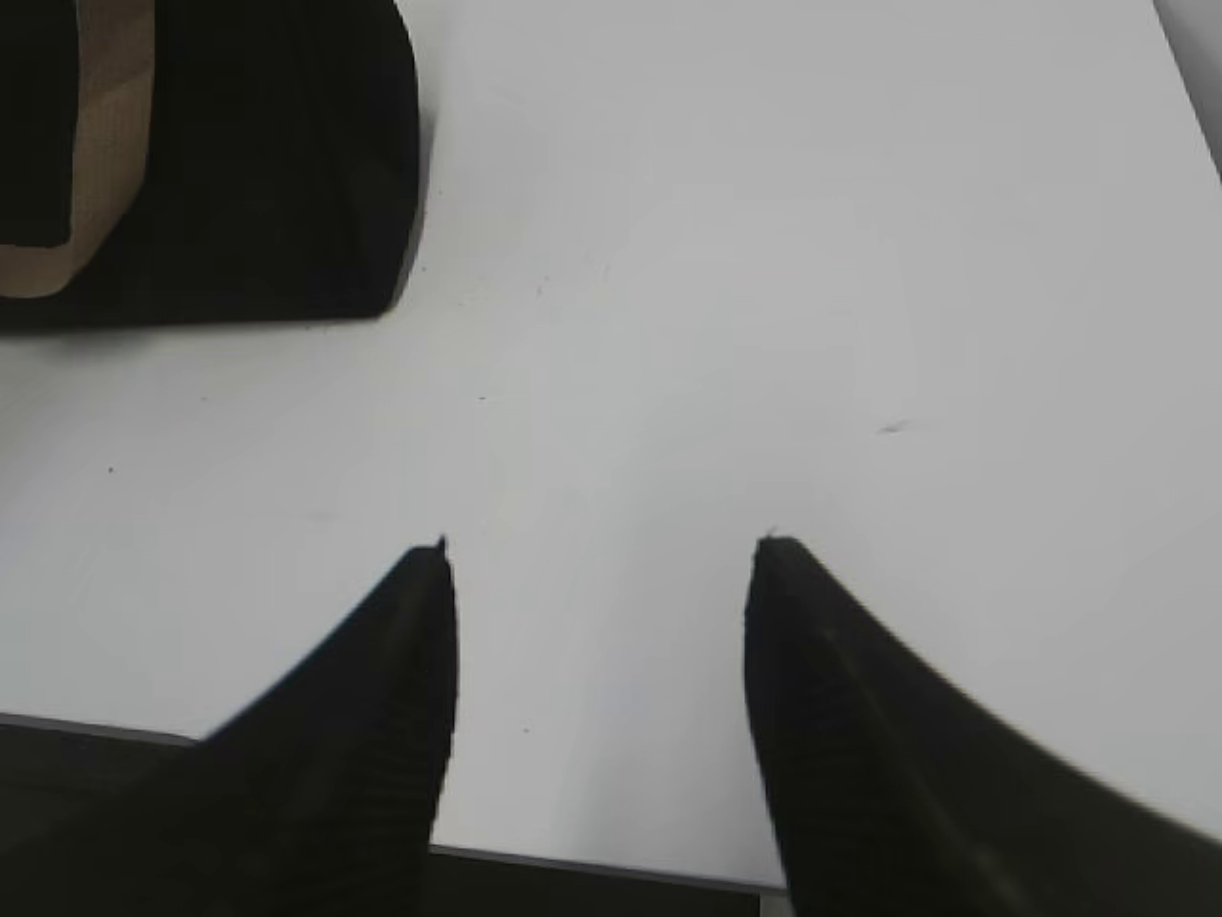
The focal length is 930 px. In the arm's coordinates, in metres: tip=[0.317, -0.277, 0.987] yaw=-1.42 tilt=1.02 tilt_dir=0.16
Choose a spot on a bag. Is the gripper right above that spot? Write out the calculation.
Bag: at (79, 56)
Going straight down, the gripper lands at: (609, 883)
Error right in the picture ≈ -0.186 m
Error up in the picture ≈ 0.258 m
Picture right, in the arm's axes = (cos(yaw), sin(yaw)) = (cos(-1.42), sin(-1.42)) = (0.150, -0.989)
Picture up, in the arm's axes = (-sin(yaw), cos(yaw)) = (0.989, 0.150)
Move = error right × picture right + error up × picture up = -0.186 × (0.150, -0.989) + 0.258 × (0.989, 0.150) = (0.227, 0.223) m
Goal = tip + move = (0.317, -0.277) + (0.227, 0.223) = (0.544, -0.054) m
Distance to move = √(0.227² + 0.223²) = 0.318 m
Lined up (within 0.02 m)? 0.318 ≥ 0.02, so no
